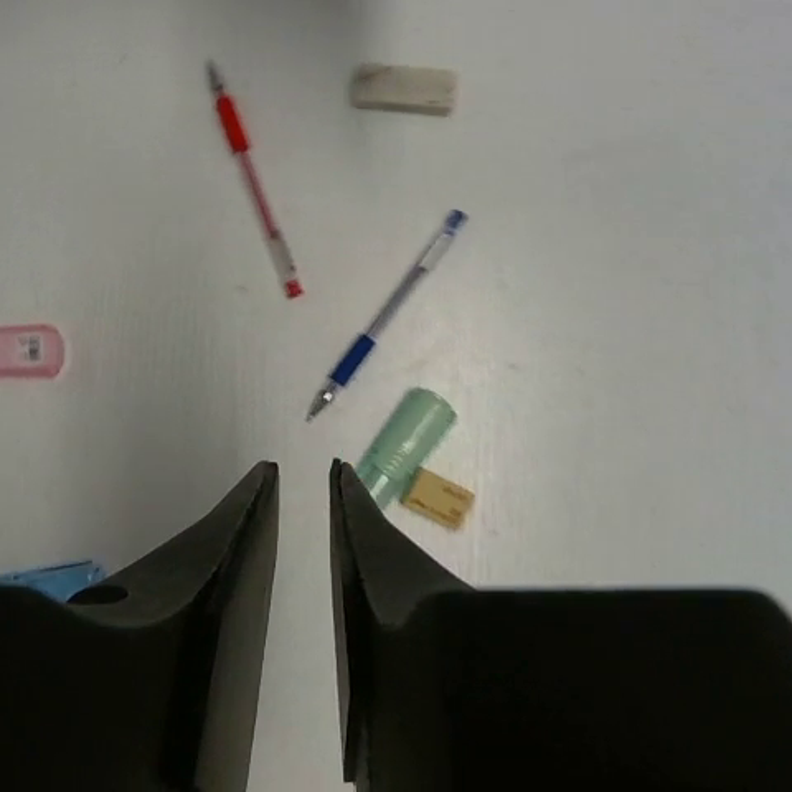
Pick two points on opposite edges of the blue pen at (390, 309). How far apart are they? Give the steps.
True size ~ 13.9 cm
Endpoints: (308, 420), (462, 212)
Size in the image = sqrt((462 - 308)**2 + (420 - 212)**2) = 259 px
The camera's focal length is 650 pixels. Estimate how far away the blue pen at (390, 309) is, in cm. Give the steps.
Distance = focal length * true size / size in the image = 650 * 13.9 / 259 = 34.9 cm
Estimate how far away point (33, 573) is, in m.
0.33
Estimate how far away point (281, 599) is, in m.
0.34
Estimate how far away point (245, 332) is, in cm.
34.6
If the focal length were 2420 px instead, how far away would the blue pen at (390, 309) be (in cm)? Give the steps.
Distance = focal length * true size / size in the image = 2420 * 13.9 / 259 = 129.9 cm
